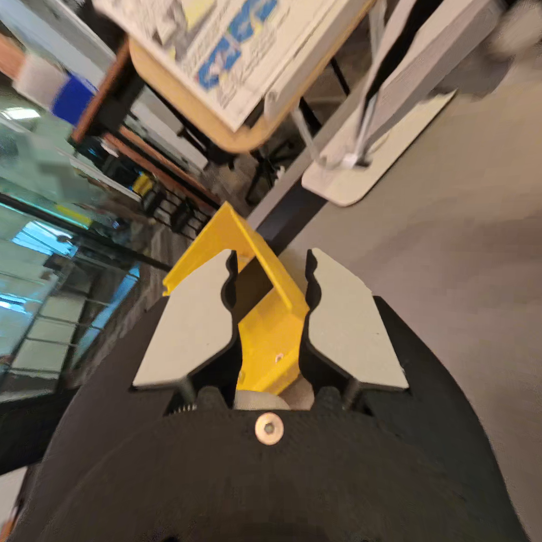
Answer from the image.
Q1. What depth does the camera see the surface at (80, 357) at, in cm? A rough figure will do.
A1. roughly 397 cm

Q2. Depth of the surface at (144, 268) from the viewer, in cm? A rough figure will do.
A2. roughly 363 cm

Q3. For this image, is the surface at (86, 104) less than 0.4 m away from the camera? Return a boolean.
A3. false

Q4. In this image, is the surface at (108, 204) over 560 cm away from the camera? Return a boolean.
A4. false

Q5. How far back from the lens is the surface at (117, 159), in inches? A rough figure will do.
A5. roughly 157 in

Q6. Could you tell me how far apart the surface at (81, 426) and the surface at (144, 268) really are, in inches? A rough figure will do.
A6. roughly 161 in

